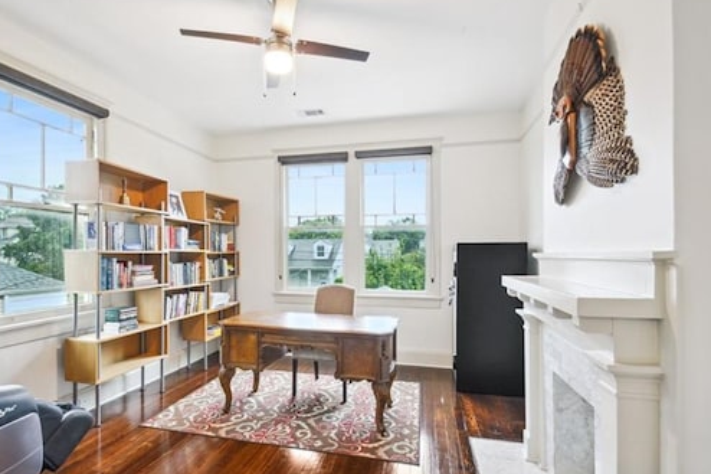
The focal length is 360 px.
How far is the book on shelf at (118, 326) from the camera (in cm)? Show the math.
Edges: (103, 329), (138, 325)
True size ≈ 28.8 cm
Size in pixels = √((138 - 103)² + (329 - 325)²) = 35 px
Distance = focal length · true size / size in pixels = 360 · 28.8 / 35 = 296.2 cm
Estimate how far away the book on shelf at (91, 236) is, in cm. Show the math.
Edges: (90, 219), (91, 249)
True size ≈ 22.6 cm
Size in pixels = √((91 - 90)² + (249 - 219)²) = 30 px
Distance = focal length · true size / size in pixels = 360 · 22.6 / 30 = 271.2 cm
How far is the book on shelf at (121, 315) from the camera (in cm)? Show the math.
Edges: (104, 315), (137, 313)
True size ≈ 27.8 cm
Size in pixels = √((137 - 104)² + (315 - 313)²) = 33 px
Distance = focal length · true size / size in pixels = 360 · 27.8 / 33 = 303.3 cm
